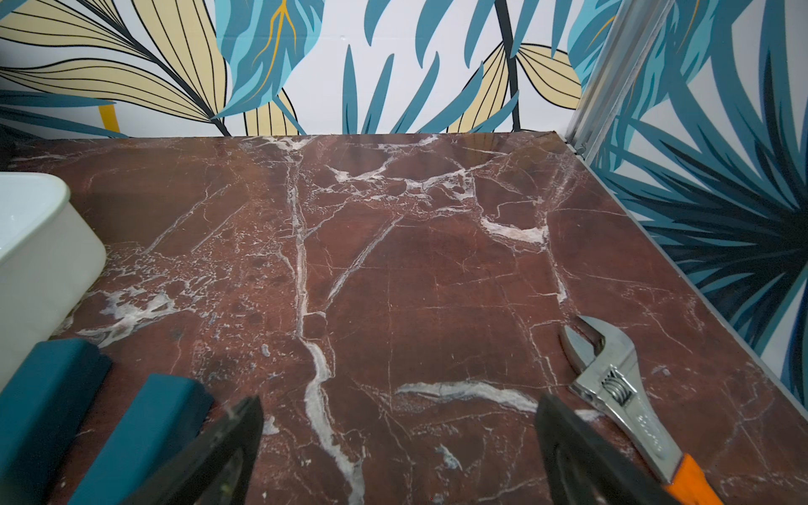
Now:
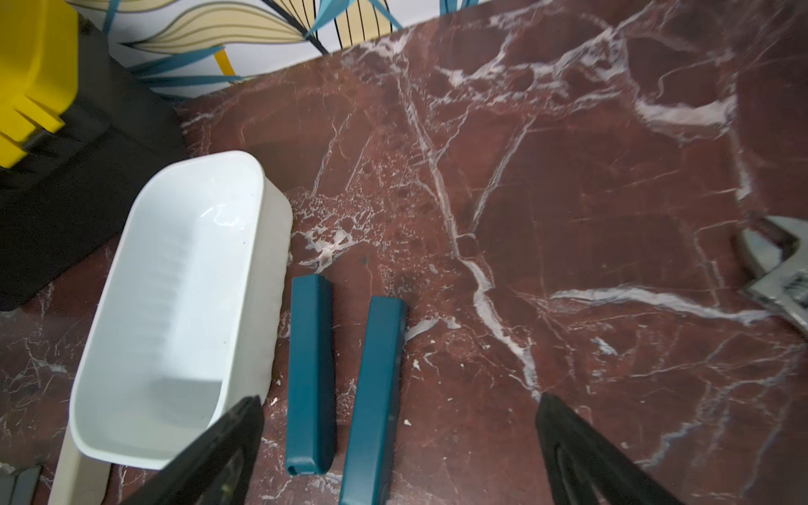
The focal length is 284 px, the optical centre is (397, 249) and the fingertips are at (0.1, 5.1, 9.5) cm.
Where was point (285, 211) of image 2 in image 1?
[88, 260]
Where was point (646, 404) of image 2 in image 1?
out of view
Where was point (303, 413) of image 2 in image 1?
out of view
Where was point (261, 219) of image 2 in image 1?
[26, 250]
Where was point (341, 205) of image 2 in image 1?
[177, 266]
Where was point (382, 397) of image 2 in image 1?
out of view
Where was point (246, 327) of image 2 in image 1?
out of view
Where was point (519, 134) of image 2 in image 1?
[387, 226]
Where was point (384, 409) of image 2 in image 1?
out of view
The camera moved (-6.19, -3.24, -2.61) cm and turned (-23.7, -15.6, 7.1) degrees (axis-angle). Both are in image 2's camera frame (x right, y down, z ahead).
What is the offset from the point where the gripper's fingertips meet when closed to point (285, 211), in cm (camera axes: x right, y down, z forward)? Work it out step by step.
Same point in image 1: (88, 260)
Lens distortion: small
Corrected for the turn = (88, 260) rotated by (23.7, 15.6, -7.1) degrees = (209, 176)
Parallax in x = 209 - 285 = -76 px
Pixels from centre = 209 - 397 = -188 px
Depth = (focal length * move right - pixels from centre * move ahead) / parallax = (284 * (-6.19) - (-188) * (-2.61)) / (-76) = (-1757.96 - 490.68) / (-76) = -2248.64 / (-76) = 29.6 cm
Right of the camera ≈ -11.6 cm
Down from the camera ≈ -3.7 cm
Offset = (right, down, depth) - fingertips = (-11.6, -3.7, 29.6) - (0.1, 5.1, 9.5) = (-11.7, -8.8, 20.1) cm
Between the fingers? no
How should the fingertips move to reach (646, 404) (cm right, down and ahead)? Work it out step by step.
Same point in image 1: out of view, so can't triangulate
Estimated depth ≈ 18.5 cm
Right of the camera ≈ 16.3 cm
Down from the camera ≈ 9.5 cm
Offset = (right, down, depth) - fingertips = (16.3, 9.5, 18.5) - (0.1, 5.1, 9.5) = (16.2, 4.4, 9.0) cm
Between the fingers? no
